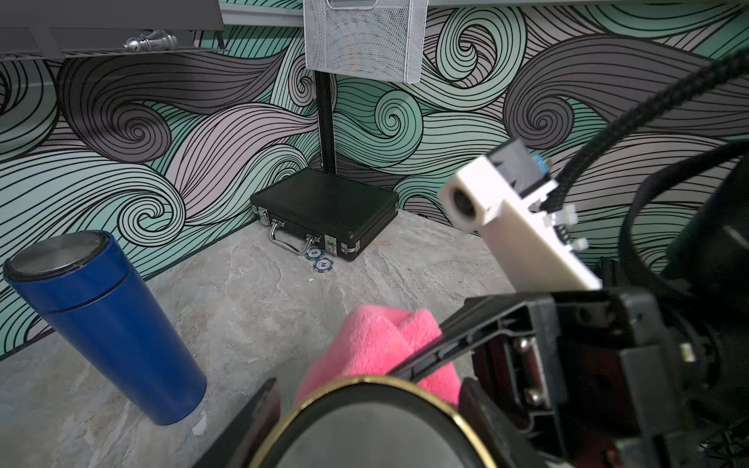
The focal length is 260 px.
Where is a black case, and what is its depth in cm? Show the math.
Position in the image: (339, 210)
Edge pixels: (256, 192), (381, 229)
Size in pixels = sqrt((381 - 256)**2 + (229 - 192)**2) = 130 px
Real size ~ 30.9 cm
Distance from the camera = focal length * real size / size in pixels = 260 * 30.9 / 130 = 61.8 cm
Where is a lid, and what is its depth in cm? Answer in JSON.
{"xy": [71, 254], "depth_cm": 20.3}
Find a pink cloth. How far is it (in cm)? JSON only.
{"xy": [383, 334], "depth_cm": 13.5}
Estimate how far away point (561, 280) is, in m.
0.134
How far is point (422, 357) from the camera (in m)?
0.124
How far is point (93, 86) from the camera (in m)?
0.399
